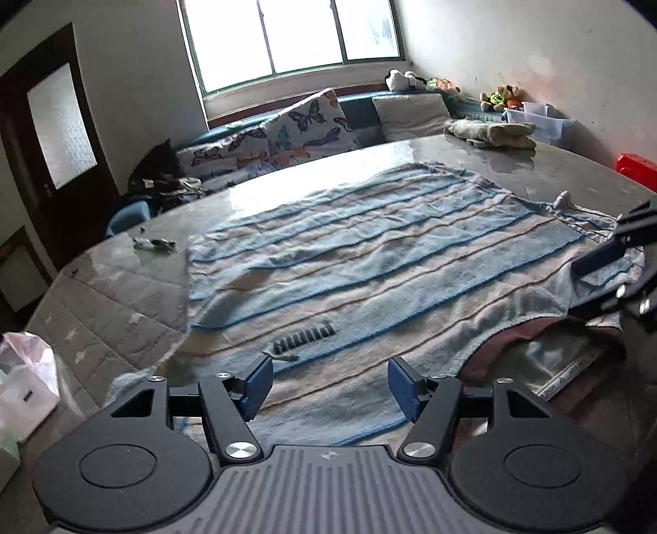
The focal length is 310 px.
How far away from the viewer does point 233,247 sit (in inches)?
13.57

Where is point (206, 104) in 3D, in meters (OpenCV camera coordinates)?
(-1.113, -1.601, 2.151)

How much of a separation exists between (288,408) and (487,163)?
1.701ft

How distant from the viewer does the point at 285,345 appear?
0.211 m

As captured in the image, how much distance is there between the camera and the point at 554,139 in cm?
125.8

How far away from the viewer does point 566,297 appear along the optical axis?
0.616ft

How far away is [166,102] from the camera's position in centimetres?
156.1

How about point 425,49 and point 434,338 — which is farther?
point 425,49

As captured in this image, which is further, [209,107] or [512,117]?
[209,107]

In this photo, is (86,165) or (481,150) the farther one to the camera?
(86,165)

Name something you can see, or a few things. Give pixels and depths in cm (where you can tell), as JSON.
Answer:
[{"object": "pink plastic bag", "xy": [24, 369]}, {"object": "folded cloth", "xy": [488, 133], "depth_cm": 52.2}]

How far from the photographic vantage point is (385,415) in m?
0.154

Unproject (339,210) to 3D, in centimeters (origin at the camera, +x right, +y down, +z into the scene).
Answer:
(0.9, -9.7, 38.4)

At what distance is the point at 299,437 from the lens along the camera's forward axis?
0.150 metres

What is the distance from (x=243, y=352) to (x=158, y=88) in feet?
7.248

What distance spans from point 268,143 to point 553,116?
1.824 meters

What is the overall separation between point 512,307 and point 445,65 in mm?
2850

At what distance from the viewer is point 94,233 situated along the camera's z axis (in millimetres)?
1858
